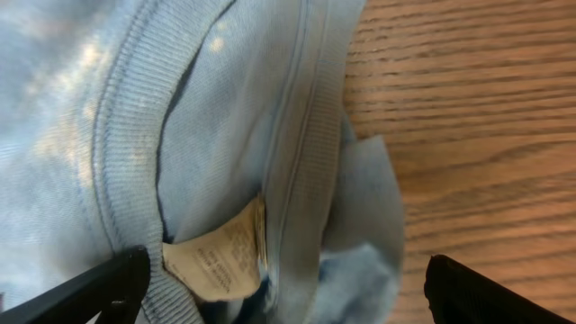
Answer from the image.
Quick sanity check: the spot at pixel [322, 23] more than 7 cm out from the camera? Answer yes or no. Yes
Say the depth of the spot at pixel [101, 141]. Maybe 10.6 cm.
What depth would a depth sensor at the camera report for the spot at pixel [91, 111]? Its depth is about 10.6 cm.
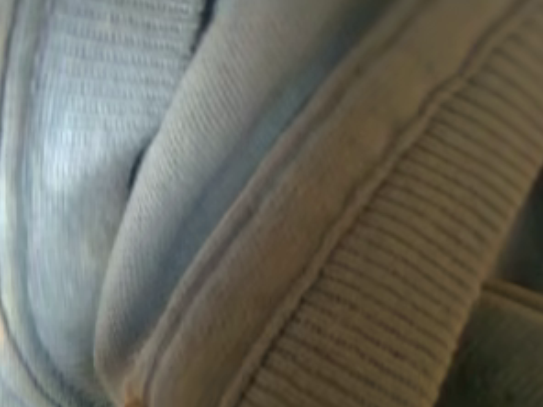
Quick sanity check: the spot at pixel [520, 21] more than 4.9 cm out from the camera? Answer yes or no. Yes
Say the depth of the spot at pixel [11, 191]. Maybe 10.8 cm.
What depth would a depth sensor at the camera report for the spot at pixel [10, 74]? Its depth is about 10.3 cm.
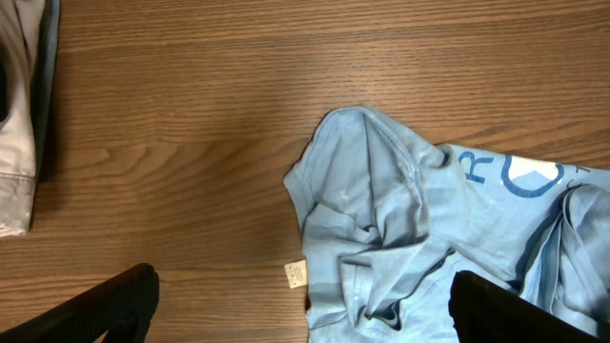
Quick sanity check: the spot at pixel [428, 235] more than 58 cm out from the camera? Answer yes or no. No
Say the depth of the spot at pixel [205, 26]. Maybe 27.4 cm.
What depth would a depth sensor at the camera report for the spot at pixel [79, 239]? Its depth is about 30.0 cm.
